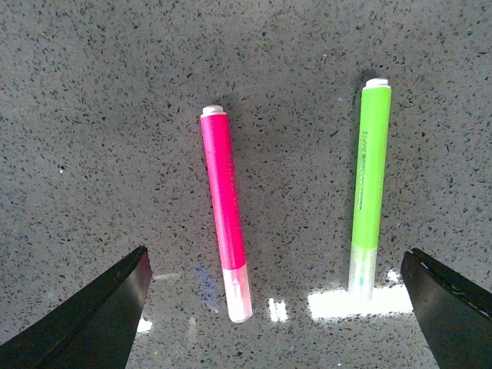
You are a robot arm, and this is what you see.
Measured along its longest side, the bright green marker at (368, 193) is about 130mm.
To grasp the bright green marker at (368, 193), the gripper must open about 15mm.
